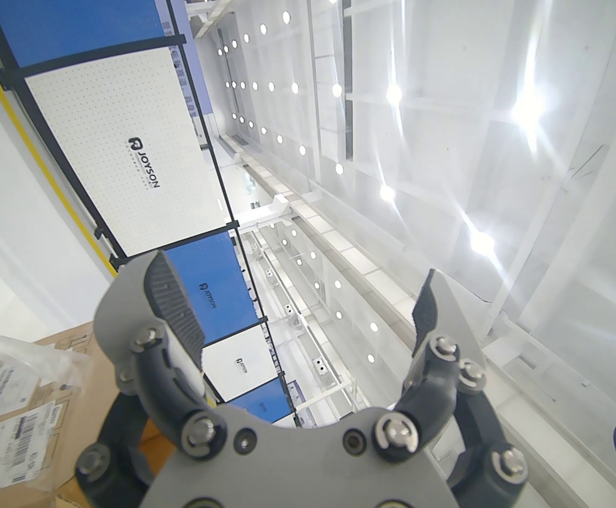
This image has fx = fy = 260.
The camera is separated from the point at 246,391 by 411 cm.
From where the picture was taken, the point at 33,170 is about 153 cm away.
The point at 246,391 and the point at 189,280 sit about 241 cm from each other.
